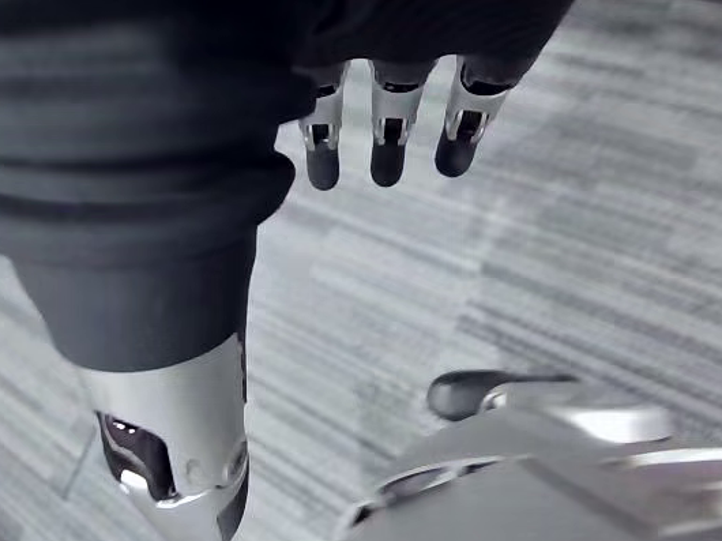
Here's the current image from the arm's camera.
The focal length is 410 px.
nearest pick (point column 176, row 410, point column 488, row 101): point column 176, row 410
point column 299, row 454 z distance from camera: 590mm
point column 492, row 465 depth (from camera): 190mm
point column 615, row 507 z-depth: 150mm
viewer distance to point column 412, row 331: 590mm
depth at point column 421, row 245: 615mm
